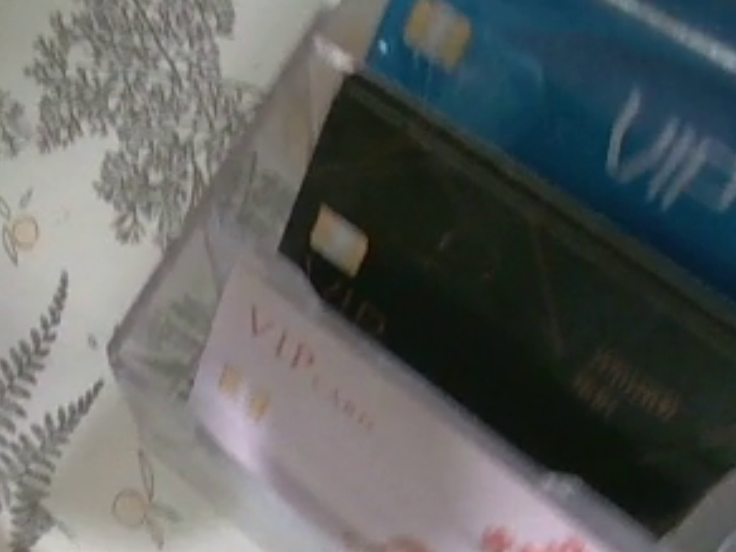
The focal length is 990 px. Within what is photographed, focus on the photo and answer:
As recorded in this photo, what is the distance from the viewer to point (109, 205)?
23.4 centimetres

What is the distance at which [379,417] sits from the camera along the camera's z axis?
6.83 inches

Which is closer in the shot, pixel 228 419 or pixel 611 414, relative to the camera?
pixel 611 414

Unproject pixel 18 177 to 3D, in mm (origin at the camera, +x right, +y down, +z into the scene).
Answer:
(-87, -25, 240)

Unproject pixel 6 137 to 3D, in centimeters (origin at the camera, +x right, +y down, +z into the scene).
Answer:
(-9.1, -3.5, 24.2)

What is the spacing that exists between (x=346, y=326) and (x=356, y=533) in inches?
1.77

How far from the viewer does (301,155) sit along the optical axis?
180 mm

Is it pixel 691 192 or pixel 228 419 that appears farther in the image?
pixel 228 419

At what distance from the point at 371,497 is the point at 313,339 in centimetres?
3.3

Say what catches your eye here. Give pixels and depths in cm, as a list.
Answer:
- black card (545,318): 16.4 cm
- pink-white card (394,470): 17.7 cm
- blue card (671,117): 15.9 cm

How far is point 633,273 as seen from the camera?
0.503ft

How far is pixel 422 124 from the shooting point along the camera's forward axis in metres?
0.16

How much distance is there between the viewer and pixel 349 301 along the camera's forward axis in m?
0.19

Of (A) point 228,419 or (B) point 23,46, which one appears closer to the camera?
(A) point 228,419

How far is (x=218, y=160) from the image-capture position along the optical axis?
23.1 cm

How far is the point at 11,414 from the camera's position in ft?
0.75

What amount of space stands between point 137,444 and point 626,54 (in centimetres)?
13.2

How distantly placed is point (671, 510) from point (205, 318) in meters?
0.09
